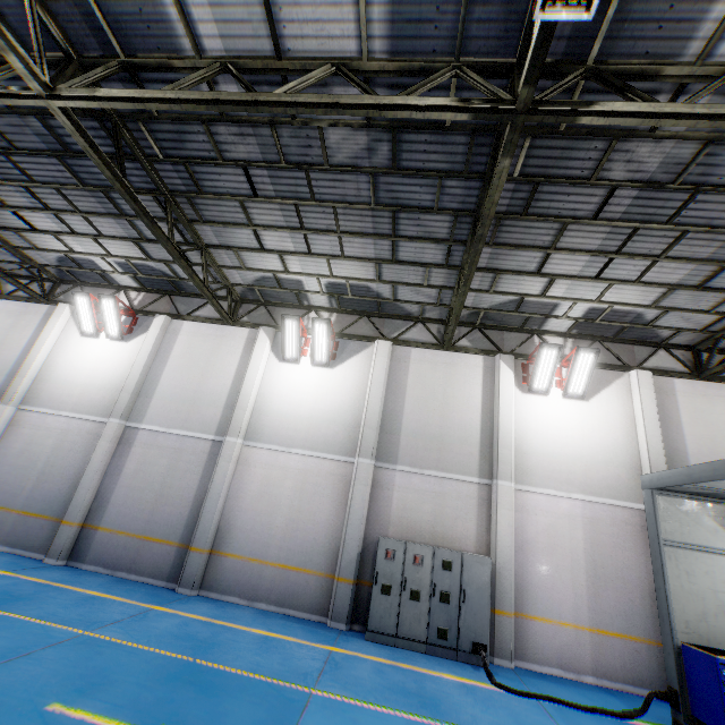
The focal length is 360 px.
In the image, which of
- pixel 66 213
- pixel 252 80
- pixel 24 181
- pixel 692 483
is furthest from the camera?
pixel 66 213

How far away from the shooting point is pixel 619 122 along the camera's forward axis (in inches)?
195

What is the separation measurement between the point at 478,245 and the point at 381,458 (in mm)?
6419

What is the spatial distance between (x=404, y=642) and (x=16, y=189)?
15472mm

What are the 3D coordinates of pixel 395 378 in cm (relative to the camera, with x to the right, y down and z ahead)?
(107, 53, 1166)

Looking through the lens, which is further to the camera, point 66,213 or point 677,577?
point 66,213

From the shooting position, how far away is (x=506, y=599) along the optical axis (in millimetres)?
8859

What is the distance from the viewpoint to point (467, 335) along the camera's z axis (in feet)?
39.9

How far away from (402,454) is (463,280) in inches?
207

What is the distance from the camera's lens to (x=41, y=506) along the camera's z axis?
35.5ft

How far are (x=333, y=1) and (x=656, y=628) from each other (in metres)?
14.1

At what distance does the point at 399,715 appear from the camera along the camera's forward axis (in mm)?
5359

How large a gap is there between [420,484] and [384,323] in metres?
5.40

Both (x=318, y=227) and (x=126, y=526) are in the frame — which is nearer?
(x=318, y=227)

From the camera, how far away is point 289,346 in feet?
39.0

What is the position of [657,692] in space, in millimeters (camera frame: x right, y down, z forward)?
(5498, 6152, 6754)

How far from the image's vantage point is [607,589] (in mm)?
8992

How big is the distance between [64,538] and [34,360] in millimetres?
6372

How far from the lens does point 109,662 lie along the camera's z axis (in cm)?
537

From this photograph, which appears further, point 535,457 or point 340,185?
point 535,457

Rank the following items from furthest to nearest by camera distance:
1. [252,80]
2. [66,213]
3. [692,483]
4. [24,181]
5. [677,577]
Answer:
[66,213] → [24,181] → [677,577] → [692,483] → [252,80]

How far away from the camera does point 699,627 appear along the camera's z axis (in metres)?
7.04

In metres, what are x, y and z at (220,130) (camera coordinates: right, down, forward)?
(-2.88, -4.69, 7.34)
